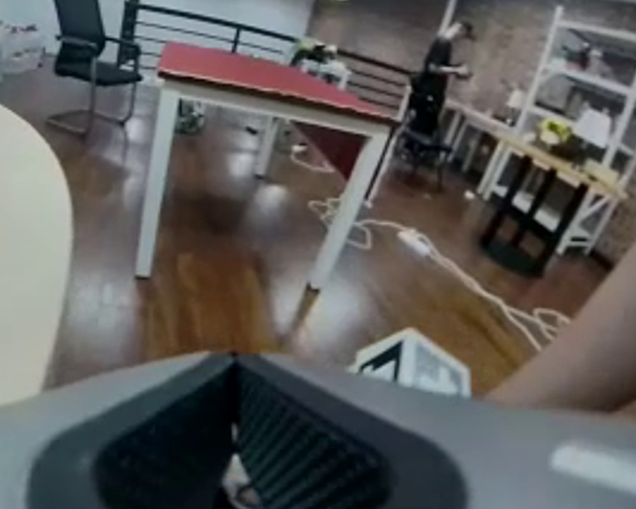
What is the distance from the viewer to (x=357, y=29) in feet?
16.624

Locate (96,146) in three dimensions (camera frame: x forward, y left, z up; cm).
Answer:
(169.9, 123.3, 58.4)

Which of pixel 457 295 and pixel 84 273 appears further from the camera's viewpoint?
pixel 457 295

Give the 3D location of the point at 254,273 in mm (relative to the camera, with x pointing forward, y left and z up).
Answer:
(1327, 228, -74)

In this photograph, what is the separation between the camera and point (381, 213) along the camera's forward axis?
218.2 cm

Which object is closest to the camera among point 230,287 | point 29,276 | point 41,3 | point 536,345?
point 29,276

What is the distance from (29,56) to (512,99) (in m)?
4.818

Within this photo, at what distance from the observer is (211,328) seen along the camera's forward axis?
1.048m

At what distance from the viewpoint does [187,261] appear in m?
1.249

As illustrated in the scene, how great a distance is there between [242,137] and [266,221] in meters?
1.224

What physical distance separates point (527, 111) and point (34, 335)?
135.36 inches

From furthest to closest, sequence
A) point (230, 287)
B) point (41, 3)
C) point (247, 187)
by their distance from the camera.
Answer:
point (41, 3), point (247, 187), point (230, 287)

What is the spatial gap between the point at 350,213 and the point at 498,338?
823 mm

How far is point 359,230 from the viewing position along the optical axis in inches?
74.77

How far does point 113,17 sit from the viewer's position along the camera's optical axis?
3788 mm

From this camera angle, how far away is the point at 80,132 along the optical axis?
5.680ft

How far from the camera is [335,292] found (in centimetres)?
140.1

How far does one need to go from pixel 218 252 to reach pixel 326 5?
5.019 metres

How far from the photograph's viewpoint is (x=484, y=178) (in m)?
3.304

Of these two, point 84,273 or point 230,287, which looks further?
point 230,287

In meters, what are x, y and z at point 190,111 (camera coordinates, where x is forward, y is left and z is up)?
(2.252, 0.867, 0.997)

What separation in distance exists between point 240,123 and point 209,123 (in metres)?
0.343

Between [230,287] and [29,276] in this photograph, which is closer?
[29,276]
